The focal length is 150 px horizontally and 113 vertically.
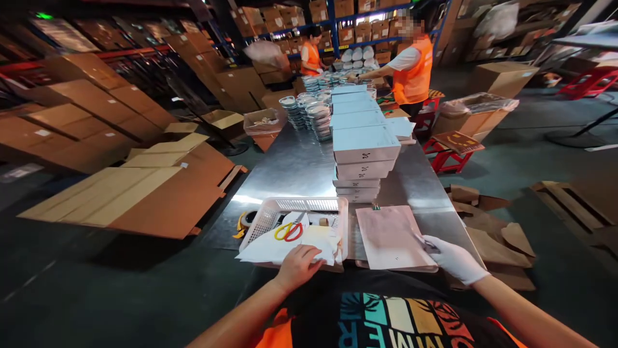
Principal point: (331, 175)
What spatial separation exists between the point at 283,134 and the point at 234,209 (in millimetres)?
982

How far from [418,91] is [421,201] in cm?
136.6

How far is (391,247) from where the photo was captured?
0.594 metres

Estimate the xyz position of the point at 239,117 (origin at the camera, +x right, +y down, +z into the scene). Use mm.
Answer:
(-1518, -1259, 2526)

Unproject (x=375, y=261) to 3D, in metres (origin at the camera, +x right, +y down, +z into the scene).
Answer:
(0.165, 0.429, 0.575)

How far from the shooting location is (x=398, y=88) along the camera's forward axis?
1400 mm

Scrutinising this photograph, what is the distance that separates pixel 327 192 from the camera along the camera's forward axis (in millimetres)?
906

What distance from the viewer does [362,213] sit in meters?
0.713

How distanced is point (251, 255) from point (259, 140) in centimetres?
226.6

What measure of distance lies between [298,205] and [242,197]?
44.4cm

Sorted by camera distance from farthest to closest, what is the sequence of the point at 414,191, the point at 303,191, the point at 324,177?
the point at 324,177, the point at 303,191, the point at 414,191

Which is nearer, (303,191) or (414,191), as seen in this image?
(414,191)

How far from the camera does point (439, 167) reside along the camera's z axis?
57.71 inches

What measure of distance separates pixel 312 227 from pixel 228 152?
121.33 inches

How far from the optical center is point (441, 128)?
5.603 feet

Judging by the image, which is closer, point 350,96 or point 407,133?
point 350,96

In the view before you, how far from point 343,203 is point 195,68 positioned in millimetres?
5123

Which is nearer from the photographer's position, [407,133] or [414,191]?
[414,191]

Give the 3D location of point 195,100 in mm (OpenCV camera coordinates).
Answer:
(-1600, -1169, 1797)

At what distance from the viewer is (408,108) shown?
5.174 feet

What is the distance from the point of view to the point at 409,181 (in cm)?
82.4

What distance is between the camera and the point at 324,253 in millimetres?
499

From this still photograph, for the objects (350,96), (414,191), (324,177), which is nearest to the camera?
(350,96)
